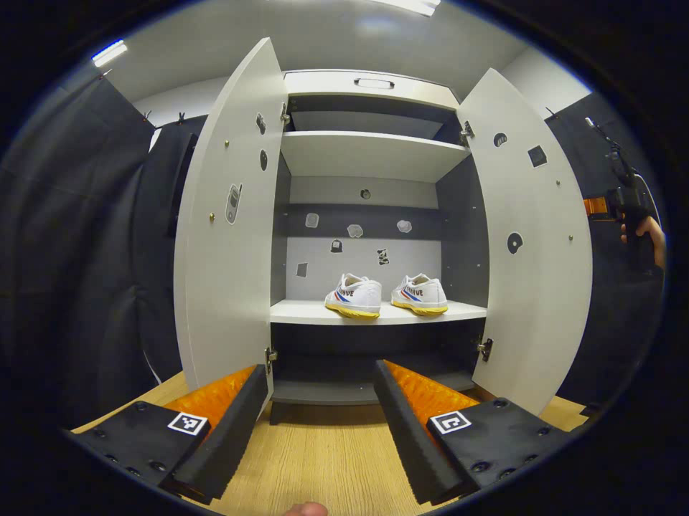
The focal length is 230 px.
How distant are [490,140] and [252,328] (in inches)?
26.01

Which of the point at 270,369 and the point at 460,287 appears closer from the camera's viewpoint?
the point at 270,369

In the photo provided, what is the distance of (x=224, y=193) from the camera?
223 millimetres

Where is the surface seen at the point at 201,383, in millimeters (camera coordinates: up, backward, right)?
(-136, -154, -131)

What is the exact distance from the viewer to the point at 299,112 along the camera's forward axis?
0.579 m

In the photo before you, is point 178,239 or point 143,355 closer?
point 178,239

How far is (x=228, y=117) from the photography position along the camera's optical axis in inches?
7.74

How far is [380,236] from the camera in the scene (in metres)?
0.748

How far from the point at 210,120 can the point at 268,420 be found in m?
0.677

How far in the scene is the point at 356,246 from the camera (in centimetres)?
74.1

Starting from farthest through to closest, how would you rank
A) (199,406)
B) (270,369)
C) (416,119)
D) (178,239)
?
(416,119) → (270,369) → (178,239) → (199,406)

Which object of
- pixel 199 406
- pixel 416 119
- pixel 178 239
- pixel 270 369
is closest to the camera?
pixel 199 406

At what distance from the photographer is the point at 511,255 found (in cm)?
37.9

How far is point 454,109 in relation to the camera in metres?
0.492

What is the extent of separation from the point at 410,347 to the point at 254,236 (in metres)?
0.634

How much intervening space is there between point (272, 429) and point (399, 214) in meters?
0.810

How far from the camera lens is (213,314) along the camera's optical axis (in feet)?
0.667

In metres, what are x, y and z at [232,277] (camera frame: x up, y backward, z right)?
(-0.027, -0.256, -0.137)

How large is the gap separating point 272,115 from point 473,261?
0.623m

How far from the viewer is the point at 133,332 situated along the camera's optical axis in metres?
0.679

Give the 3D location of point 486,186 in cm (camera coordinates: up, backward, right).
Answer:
(19.4, -45.5, 34.7)

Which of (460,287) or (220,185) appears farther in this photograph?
(460,287)

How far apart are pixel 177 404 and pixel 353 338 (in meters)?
0.653
